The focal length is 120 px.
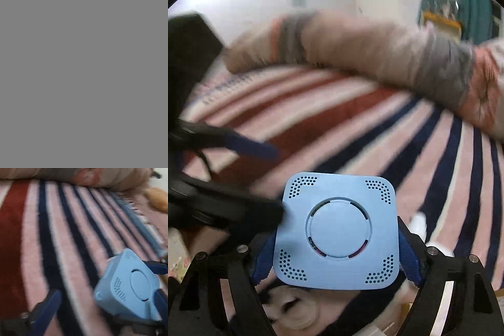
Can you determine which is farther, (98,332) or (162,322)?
(98,332)

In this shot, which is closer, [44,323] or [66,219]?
[44,323]

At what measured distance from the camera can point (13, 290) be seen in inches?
5.87

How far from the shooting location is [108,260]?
25.8 cm

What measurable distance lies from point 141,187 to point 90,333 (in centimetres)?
79.4

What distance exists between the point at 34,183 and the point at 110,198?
0.35 metres

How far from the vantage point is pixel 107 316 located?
0.567ft

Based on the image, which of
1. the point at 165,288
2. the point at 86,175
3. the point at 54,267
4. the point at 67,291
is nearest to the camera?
the point at 67,291

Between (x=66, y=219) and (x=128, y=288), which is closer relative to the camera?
(x=128, y=288)

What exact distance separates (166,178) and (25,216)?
1.13 meters

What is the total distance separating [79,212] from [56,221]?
9.4cm

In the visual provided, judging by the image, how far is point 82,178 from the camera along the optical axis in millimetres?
466

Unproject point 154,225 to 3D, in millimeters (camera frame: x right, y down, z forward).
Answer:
(327, -133, 491)

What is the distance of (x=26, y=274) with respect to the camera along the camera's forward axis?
173 mm

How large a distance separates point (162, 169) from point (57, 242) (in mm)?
1191

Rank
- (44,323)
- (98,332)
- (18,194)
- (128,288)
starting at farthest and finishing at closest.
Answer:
(18,194) > (98,332) > (128,288) > (44,323)

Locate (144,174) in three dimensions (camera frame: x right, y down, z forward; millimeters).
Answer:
(304, -436, 499)

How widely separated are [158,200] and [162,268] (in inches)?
19.93

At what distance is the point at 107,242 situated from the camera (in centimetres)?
29.9

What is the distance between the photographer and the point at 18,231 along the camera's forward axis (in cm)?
21.8

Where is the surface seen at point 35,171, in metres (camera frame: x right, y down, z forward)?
(-0.196, -0.294, 0.346)

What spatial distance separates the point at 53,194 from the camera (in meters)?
0.37

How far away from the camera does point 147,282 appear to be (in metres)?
0.14
